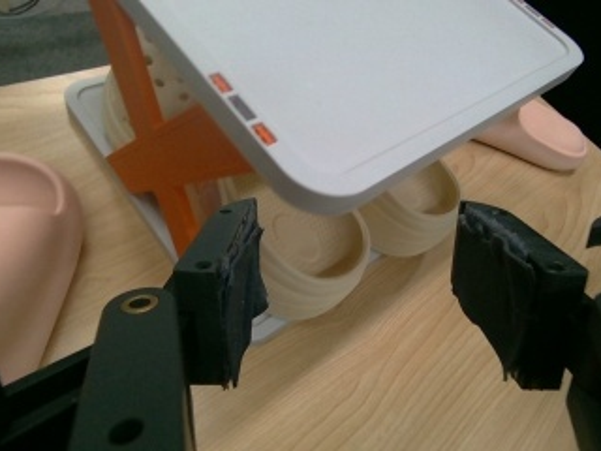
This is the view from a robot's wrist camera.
- How far is it from the surface at 545,203 over to the surface at 600,31? Spell it out.
- thirty-seven centimetres
- How far is it from the surface at 438,275 over to the surface at 96,252? Spell it out.
- twenty-seven centimetres
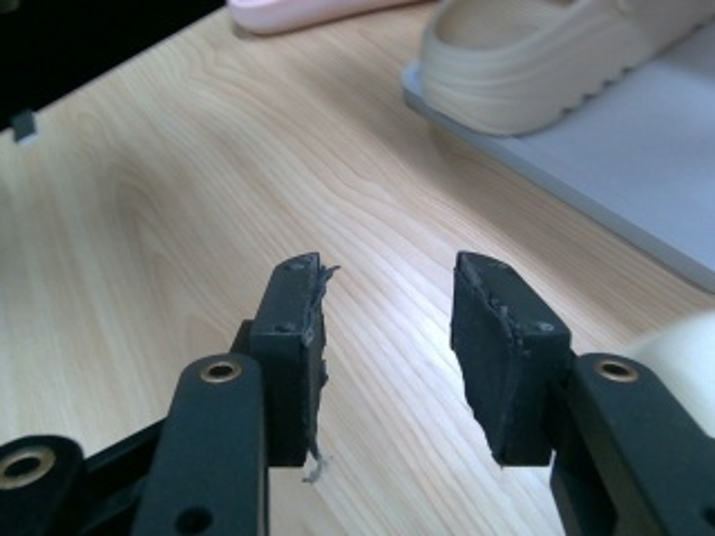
- How far is it from the surface at 135,202 over to the surface at 680,30? Spell it out.
- thirty-five centimetres
- How far is it from the surface at 517,197 over to the surface at 575,465? Spell it out.
- twenty-one centimetres
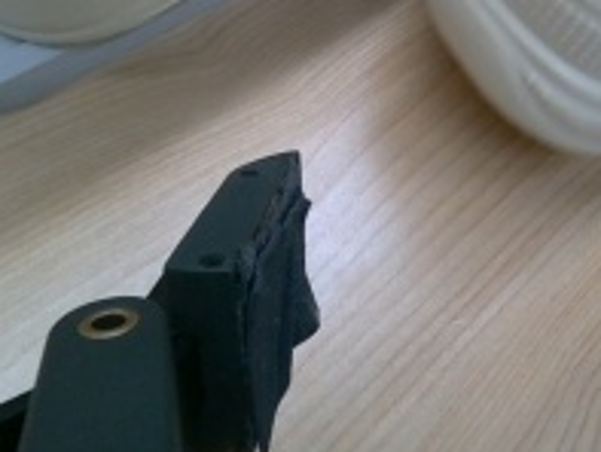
- How far is it from the surface at 126,309 over to the surface at 590,19? Spell it out.
- fourteen centimetres
- How far is it from the surface at 108,38 over to the surface at 483,395? Spell it out.
- fifteen centimetres
